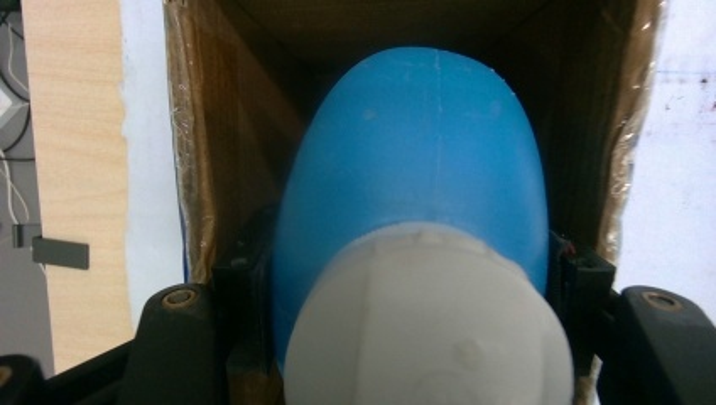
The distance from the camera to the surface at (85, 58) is 26 centimetres.
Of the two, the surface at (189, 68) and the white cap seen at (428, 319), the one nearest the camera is the white cap seen at (428, 319).
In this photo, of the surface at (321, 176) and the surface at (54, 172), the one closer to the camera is the surface at (321, 176).
